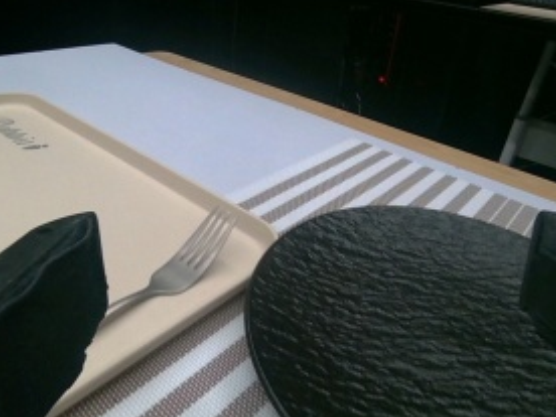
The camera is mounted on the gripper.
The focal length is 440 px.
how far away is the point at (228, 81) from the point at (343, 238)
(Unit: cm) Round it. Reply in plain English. The estimated distance from the point at (228, 81) to the point at (343, 238) is 44cm.
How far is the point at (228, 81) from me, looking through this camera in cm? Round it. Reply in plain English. The depth of the point at (228, 81) is 65cm.
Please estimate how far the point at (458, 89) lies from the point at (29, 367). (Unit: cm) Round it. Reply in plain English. The direct distance between the point at (458, 89) and the point at (29, 367) works out to 183cm.
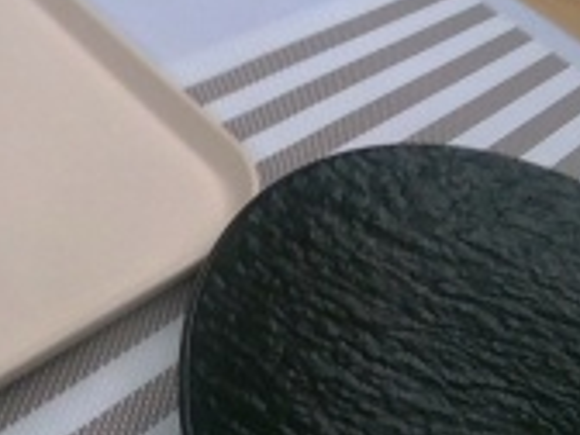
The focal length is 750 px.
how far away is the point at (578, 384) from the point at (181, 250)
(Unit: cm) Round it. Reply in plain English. The estimated distance from the point at (578, 384) to the point at (181, 250) is 13cm.
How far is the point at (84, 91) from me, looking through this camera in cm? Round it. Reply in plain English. The depth of the point at (84, 91) is 27cm.
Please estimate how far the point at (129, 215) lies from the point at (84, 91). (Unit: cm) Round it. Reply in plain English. The direct distance between the point at (129, 215) and the point at (84, 91) works out to 6cm.
